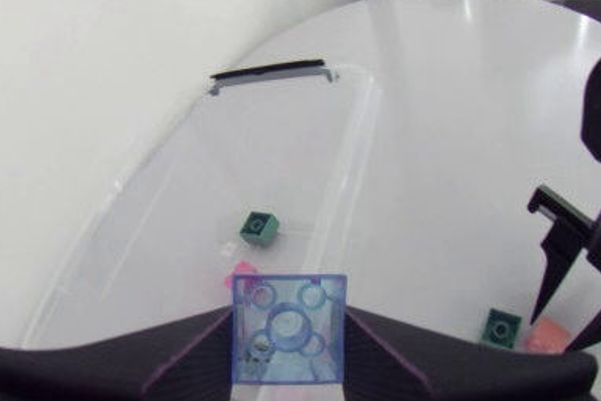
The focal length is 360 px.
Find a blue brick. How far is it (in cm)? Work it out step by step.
Position in the image: (290, 329)
Edge pixels: (289, 274), (289, 384)
Apparent size = 384 - 274 = 110 px
Physical size ~ 3.2 cm
Distance from the camera = focal length * physical size / apparent size = 360 * 3.2 / 110 = 10.5 cm
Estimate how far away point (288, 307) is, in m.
0.10
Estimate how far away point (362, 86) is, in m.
0.22
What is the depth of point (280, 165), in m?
0.34
